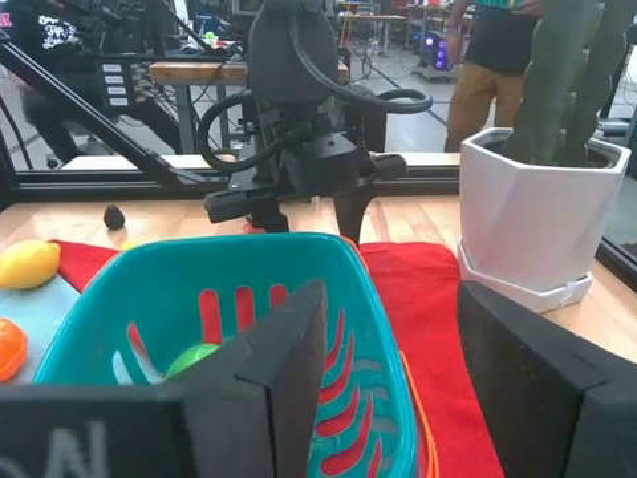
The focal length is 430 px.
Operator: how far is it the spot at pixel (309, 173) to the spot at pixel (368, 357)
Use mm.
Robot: 149 mm
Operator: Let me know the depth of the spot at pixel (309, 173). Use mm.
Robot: 328 mm
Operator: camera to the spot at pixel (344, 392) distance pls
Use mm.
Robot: 285 mm
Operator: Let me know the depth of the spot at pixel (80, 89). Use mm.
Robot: 1892 mm
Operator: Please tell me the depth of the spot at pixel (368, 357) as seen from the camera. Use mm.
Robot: 241 mm
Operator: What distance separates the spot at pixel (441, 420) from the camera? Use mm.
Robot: 287 mm
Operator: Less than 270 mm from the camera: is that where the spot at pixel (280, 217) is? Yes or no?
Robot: no
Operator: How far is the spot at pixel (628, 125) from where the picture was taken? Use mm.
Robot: 3374 mm
